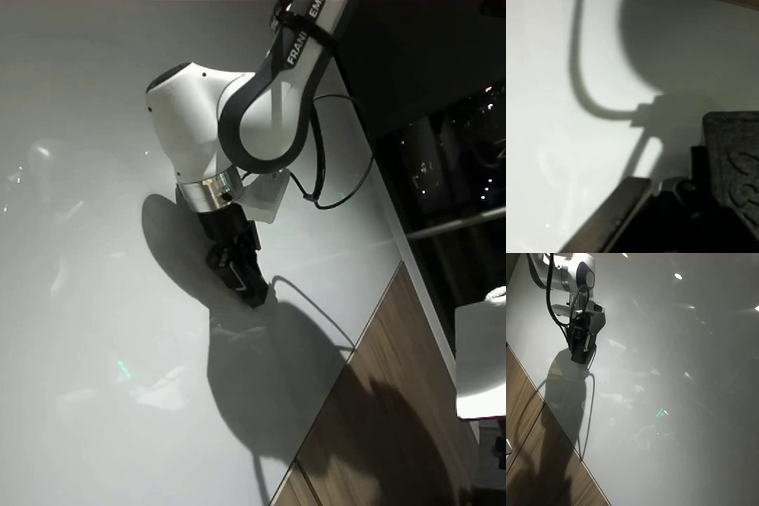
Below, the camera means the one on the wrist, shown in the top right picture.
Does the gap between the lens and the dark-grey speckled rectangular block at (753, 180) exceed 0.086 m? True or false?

true

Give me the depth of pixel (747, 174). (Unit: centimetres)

approx. 14.0 cm

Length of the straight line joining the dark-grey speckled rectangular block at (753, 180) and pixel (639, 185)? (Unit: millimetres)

approx. 50 mm

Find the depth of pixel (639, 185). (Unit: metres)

approx. 0.121 m

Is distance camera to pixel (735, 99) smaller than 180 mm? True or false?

false

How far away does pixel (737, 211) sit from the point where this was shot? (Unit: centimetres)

approx. 12.9 cm

